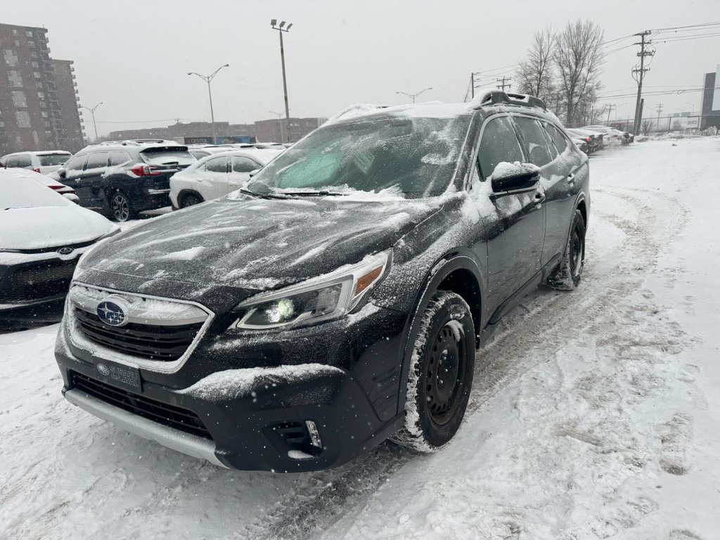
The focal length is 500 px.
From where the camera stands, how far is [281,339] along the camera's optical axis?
198 centimetres

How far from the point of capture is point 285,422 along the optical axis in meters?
2.01

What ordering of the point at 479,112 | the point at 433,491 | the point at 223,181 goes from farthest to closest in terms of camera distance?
the point at 223,181 → the point at 479,112 → the point at 433,491

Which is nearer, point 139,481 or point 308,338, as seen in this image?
point 308,338

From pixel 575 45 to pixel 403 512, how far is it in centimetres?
4666

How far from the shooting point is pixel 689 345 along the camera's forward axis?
3.71m

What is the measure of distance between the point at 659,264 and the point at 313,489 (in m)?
5.20

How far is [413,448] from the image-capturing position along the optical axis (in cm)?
252

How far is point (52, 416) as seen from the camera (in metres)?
3.17

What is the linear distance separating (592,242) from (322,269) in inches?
251

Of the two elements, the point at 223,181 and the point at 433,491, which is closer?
the point at 433,491

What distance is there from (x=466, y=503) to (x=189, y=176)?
9718 mm

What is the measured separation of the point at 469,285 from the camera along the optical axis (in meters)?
2.88

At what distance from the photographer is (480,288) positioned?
9.48ft

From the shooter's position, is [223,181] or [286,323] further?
[223,181]

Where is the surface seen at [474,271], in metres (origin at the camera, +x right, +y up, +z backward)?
(0.65, -0.01, -2.82)

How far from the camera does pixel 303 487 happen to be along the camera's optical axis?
96.5 inches

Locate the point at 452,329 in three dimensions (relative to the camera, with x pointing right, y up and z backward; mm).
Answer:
(492, -316, -2652)

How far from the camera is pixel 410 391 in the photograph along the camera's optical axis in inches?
89.7

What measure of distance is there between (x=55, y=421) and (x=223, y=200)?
1.78 meters

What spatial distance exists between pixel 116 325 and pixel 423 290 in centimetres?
139

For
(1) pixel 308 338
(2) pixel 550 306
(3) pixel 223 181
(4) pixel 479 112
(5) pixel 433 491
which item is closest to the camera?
(1) pixel 308 338

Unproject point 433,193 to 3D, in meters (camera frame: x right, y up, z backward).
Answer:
(0.42, 0.44, -2.87)
